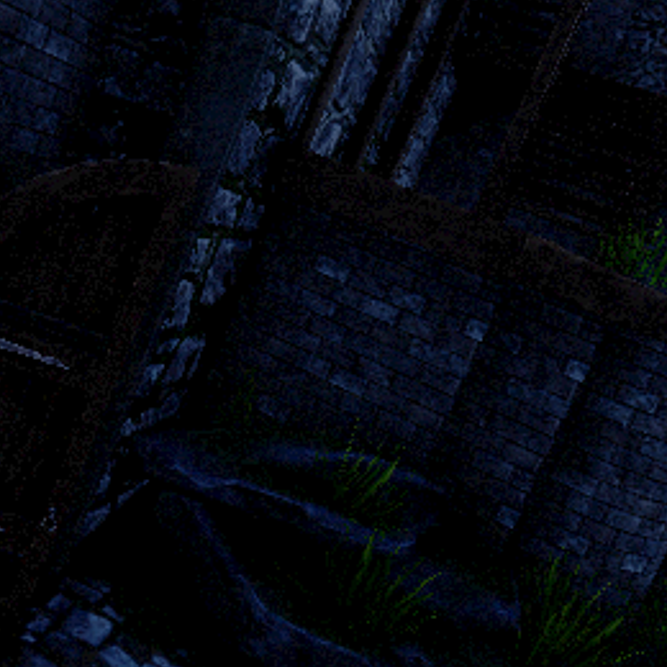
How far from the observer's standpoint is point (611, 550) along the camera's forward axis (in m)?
8.65

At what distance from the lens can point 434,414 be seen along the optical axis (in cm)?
799

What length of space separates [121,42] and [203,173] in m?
1.22

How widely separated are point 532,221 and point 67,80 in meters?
13.3

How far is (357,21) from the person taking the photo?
7.93 meters

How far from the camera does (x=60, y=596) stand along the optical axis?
6.26 metres

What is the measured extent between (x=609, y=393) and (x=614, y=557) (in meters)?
1.59

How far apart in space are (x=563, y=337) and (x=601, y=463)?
1310 mm

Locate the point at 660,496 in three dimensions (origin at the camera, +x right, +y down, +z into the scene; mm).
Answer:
(2983, 1469, 8687)

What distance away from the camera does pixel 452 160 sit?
17640 millimetres

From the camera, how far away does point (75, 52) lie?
5383 millimetres

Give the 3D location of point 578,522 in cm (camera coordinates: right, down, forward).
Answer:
(221, 171, 853)

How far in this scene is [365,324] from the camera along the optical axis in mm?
8037

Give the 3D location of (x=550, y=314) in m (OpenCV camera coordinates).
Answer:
(1.90, -0.24, 8.02)

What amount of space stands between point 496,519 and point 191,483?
10.3 feet

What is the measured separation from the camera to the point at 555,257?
23.1ft

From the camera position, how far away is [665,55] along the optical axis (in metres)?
16.9
